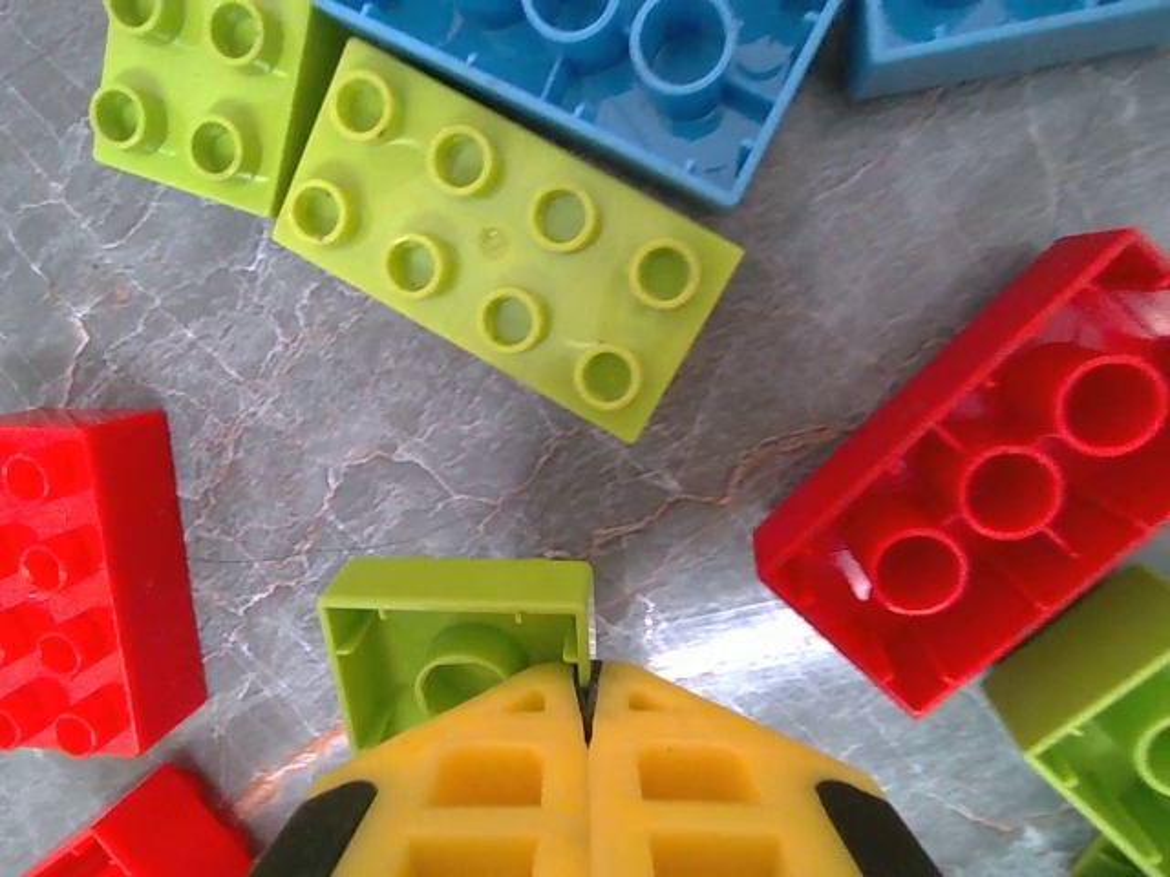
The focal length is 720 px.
Q1. A curtain drawn across the picture starting from the left side would cover which first, the blue brick at (671, 86) or the long lime brick at (436, 205)?
A1. the long lime brick

Q2. Looking through the camera, which side of the long lime brick at (436, 205) does the blue brick at (671, 86) not sit on, left or right?
A2. left

